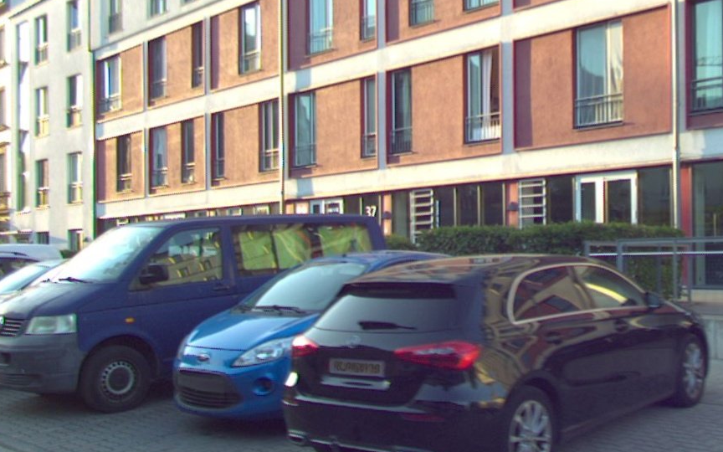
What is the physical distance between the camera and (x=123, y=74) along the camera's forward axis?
3767 centimetres

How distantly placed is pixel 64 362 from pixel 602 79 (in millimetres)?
14526

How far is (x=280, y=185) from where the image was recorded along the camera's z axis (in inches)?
1130

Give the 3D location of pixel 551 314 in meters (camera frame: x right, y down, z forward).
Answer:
(1.28, 0.58, 5.48)

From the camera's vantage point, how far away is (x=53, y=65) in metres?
43.1

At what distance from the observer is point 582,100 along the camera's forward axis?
19.6m

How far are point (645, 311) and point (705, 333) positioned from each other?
1054 millimetres

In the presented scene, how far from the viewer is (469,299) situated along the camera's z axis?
503 centimetres

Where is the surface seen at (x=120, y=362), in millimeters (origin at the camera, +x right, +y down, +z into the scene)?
(-2362, 1322, 8695)

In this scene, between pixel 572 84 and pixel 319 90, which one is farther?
pixel 319 90

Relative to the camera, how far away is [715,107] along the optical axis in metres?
17.0

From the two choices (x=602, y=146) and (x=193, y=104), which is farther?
(x=193, y=104)

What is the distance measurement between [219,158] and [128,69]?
25.8 feet

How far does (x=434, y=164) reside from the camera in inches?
912

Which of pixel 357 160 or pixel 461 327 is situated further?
pixel 357 160

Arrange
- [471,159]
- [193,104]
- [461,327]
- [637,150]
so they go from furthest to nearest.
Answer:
1. [193,104]
2. [471,159]
3. [637,150]
4. [461,327]

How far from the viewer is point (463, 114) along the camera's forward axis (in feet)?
73.8

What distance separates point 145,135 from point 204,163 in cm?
494

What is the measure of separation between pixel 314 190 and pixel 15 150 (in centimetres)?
2583

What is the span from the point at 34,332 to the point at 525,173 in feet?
47.0

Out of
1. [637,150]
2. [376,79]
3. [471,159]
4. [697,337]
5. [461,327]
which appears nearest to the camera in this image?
[461,327]

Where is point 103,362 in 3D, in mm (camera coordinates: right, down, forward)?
(-2484, 1296, 8549)

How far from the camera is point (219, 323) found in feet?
25.7
